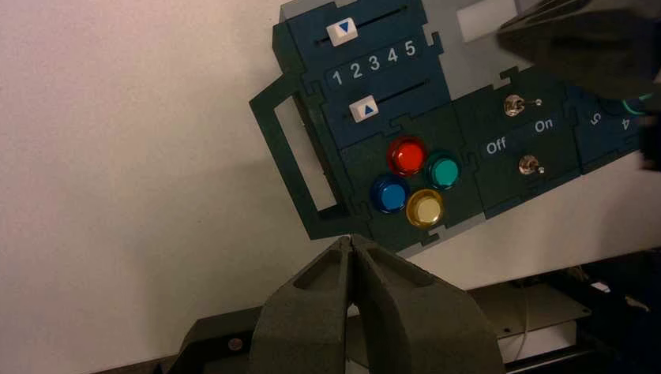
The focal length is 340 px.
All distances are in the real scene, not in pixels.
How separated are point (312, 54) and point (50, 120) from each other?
24.9 cm

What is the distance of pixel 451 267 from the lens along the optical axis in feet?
1.317

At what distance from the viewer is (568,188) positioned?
0.407 m

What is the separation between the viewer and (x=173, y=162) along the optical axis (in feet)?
1.079

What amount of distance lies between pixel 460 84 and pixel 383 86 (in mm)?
64

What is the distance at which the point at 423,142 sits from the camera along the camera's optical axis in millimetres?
275

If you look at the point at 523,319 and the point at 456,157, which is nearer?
the point at 456,157

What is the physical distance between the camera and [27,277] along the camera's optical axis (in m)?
0.328

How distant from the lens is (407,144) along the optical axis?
0.266m

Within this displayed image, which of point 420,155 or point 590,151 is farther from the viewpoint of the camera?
point 590,151

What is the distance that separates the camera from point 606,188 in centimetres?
41.6

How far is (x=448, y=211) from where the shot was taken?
0.291 metres

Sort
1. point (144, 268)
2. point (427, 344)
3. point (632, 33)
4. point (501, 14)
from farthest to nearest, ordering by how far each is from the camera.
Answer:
point (144, 268), point (501, 14), point (632, 33), point (427, 344)

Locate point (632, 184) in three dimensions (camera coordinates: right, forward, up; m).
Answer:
(0.373, 0.420, 0.003)

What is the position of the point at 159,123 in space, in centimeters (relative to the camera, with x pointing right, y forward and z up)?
(-16.1, 32.0, 6.0)

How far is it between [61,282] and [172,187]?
0.148 meters

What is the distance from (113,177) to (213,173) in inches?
3.66

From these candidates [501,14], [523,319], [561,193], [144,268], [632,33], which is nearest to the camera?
[632,33]

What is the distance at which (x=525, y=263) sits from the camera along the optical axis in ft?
1.371

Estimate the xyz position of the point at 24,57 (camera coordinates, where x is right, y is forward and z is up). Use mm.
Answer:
(-264, 292, 112)

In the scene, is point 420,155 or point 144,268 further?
point 144,268

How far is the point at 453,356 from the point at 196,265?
331 millimetres

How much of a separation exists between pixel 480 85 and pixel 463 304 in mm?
242
